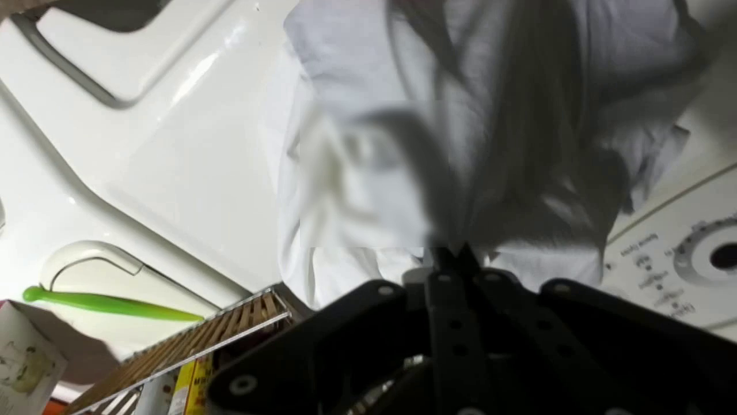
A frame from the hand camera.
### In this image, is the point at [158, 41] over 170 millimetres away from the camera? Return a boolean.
true

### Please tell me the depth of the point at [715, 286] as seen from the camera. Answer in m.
The point at [715, 286] sits about 0.445 metres away.

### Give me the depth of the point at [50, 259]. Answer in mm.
I'd estimate 455 millimetres.

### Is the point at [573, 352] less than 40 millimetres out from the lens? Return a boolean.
false

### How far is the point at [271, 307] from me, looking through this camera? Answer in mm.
Its depth is about 437 millimetres.

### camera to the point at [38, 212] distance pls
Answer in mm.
Approximately 423 millimetres.

